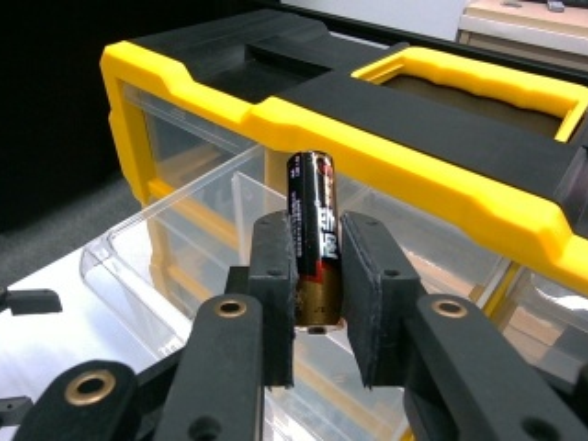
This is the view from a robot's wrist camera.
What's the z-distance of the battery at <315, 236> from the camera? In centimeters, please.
10cm
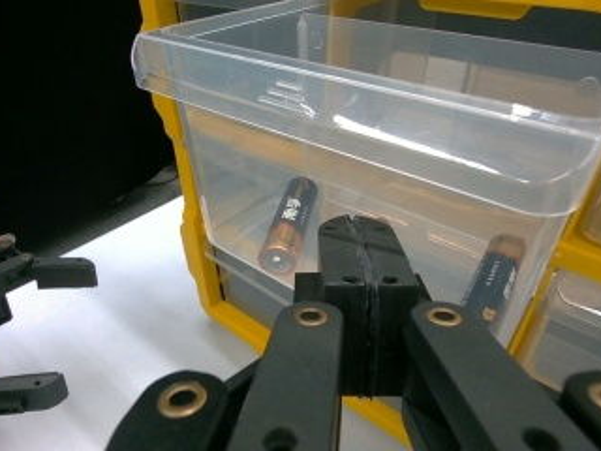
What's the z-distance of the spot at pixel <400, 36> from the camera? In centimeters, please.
17cm
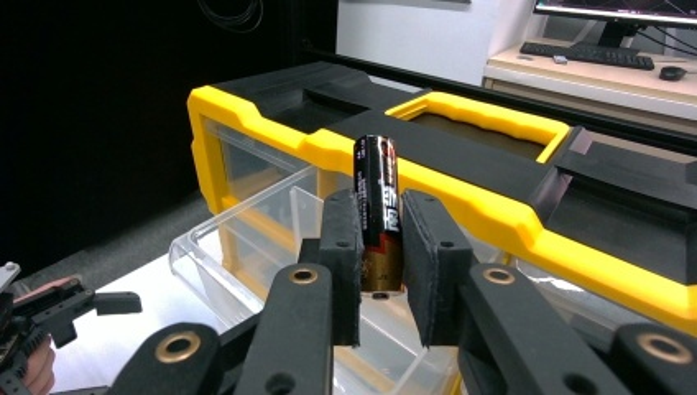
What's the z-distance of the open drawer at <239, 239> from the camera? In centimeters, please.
20cm
